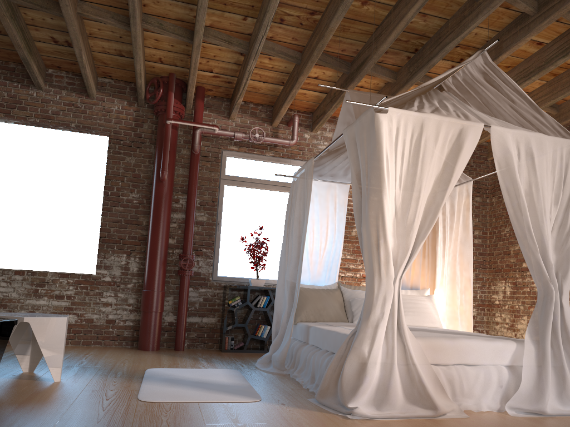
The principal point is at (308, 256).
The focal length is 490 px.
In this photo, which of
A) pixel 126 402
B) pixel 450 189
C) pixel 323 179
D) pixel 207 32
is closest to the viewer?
pixel 126 402

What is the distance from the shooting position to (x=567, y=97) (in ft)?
20.4

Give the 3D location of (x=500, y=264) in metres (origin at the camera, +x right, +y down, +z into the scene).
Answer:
(2.88, 0.13, 7.40)

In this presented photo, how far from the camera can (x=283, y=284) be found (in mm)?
5338

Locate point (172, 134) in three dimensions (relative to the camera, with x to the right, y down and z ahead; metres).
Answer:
(-1.72, -1.52, 6.15)

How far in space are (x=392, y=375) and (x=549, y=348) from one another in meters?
1.31

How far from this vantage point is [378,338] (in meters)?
3.24

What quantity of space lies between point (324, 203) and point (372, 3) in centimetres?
208

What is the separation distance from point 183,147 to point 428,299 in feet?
12.1

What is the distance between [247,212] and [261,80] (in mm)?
1719

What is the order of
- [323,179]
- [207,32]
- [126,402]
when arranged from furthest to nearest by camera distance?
[323,179]
[207,32]
[126,402]

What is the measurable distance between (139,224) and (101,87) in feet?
5.91

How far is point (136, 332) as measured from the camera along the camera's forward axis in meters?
6.15

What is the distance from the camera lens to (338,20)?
4414 millimetres

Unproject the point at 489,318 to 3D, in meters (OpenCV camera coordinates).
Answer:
(2.77, 0.96, 7.54)

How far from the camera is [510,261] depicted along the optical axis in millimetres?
7181

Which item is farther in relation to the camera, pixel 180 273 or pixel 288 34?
pixel 180 273

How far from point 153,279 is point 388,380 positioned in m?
3.69

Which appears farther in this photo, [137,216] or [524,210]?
[137,216]

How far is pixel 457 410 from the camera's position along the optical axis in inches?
132

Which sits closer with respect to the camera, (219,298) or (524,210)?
(524,210)

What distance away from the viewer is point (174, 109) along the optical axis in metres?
6.11

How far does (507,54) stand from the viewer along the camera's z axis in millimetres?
4835
